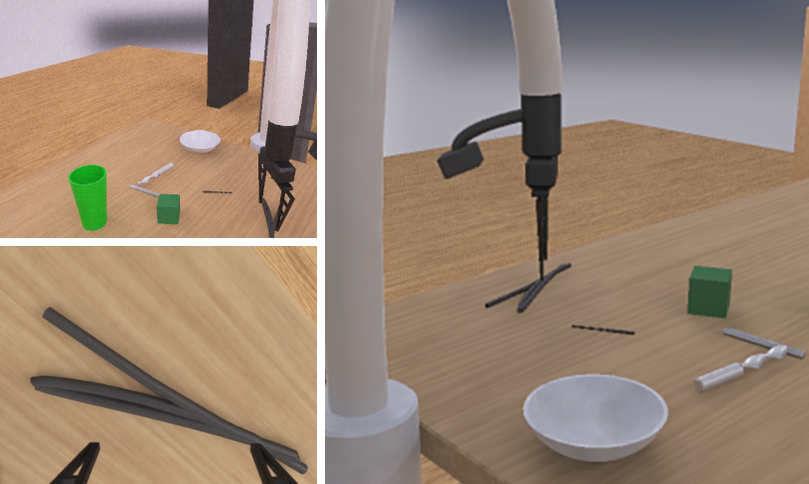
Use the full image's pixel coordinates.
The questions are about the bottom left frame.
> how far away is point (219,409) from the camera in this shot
Point (219,409) sits about 14.6 centimeters away.
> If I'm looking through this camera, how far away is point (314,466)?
It's roughly 15.3 centimeters from the lens.
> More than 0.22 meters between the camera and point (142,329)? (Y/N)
N
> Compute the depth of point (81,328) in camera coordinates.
I'd say 13.5 centimeters.
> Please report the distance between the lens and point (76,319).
Looks like 13.7 centimeters.
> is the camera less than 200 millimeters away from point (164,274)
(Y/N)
Y
